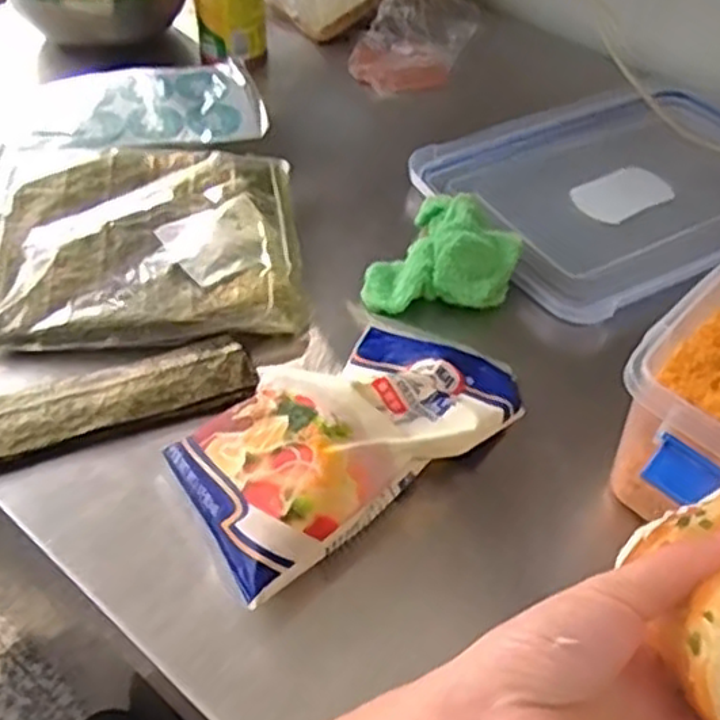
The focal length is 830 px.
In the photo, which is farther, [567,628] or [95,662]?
[95,662]

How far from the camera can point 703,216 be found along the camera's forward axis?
0.749m

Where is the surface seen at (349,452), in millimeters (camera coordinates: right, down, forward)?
(-6, 54, 483)

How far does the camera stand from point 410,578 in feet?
1.583

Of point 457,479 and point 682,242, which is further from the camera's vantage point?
point 682,242

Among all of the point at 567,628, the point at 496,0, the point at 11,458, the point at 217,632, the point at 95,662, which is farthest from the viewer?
the point at 95,662

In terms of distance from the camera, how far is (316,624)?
0.470 m

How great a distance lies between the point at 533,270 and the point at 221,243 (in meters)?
0.256

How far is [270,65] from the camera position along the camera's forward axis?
99.1cm

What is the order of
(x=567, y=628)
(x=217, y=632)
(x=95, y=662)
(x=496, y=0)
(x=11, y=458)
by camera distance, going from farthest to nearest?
1. (x=95, y=662)
2. (x=496, y=0)
3. (x=11, y=458)
4. (x=217, y=632)
5. (x=567, y=628)

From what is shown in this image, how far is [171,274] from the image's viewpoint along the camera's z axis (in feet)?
2.045

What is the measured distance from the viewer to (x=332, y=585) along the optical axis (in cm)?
48.9

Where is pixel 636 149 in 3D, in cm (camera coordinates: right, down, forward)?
(27.2, -20.6, 80.1)

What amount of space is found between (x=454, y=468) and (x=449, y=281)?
0.509ft

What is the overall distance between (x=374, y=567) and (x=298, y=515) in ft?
0.201

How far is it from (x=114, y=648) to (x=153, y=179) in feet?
2.861

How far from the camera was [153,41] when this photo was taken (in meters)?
0.961

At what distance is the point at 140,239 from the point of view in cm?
64.7

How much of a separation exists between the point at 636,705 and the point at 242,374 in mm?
363

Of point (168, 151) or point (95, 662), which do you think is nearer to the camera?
point (168, 151)

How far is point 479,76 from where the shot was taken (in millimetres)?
1173

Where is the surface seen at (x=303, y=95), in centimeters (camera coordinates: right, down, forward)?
(-6.8, -31.8, 99.8)

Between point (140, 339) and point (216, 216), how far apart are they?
0.126 m
